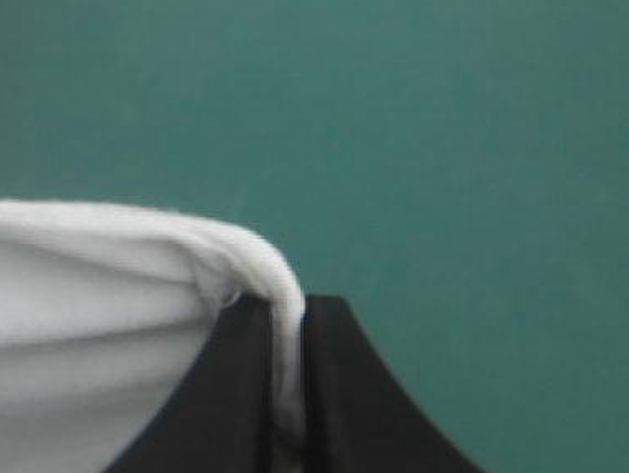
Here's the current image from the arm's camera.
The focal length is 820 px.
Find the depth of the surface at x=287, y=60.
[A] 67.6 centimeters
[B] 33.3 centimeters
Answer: B
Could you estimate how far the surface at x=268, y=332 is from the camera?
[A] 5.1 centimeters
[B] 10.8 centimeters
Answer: B
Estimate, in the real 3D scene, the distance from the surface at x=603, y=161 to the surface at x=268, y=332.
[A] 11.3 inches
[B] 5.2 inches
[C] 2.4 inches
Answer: A
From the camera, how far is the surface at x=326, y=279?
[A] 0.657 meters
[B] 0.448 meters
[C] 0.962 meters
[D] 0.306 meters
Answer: D
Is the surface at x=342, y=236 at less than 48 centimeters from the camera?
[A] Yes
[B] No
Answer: A
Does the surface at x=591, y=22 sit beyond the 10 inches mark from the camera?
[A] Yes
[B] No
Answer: A
